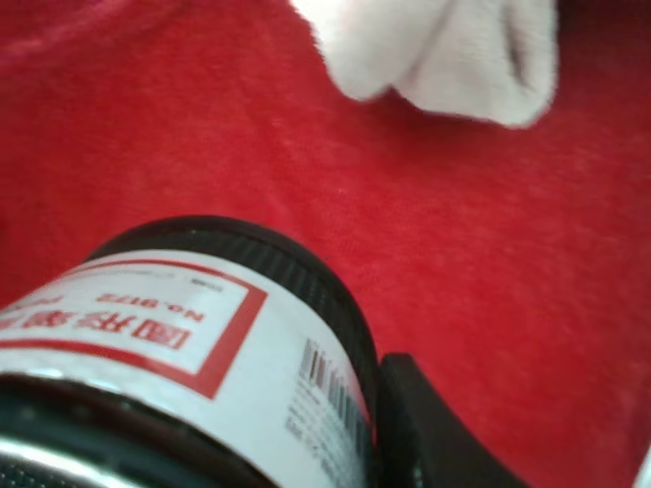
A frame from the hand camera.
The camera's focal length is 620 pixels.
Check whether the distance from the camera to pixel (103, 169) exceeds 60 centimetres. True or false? false
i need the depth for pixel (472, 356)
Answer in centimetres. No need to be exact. 34 centimetres
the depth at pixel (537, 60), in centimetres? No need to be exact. 24 centimetres
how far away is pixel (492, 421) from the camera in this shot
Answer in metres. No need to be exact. 0.35 metres
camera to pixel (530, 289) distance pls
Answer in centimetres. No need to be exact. 33 centimetres
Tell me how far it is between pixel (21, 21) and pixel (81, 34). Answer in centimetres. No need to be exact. 3 centimetres
